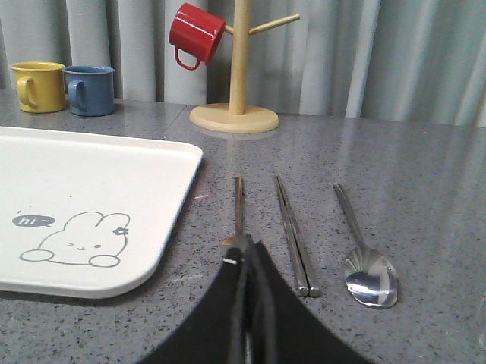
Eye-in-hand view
[INFO] fingertip-to-fork at (x=238, y=201) distance (centimeters): 24.0
[INFO] required lateral move for the spoon at (x=368, y=272): right
